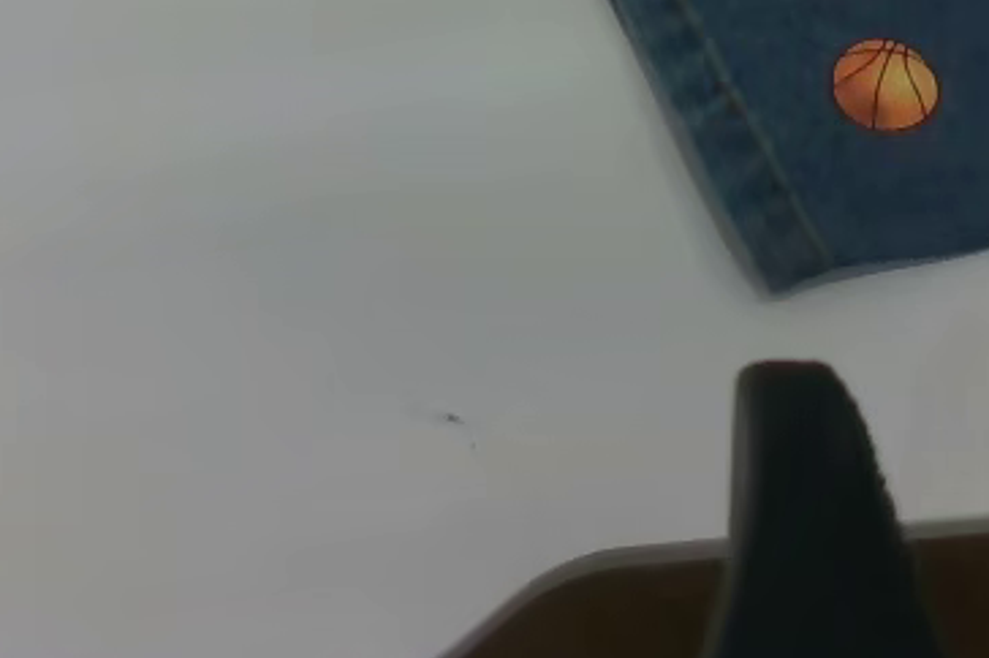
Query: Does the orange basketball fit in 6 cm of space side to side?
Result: yes
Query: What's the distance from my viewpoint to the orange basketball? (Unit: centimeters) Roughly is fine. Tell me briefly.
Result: The camera is 40 cm from the orange basketball.
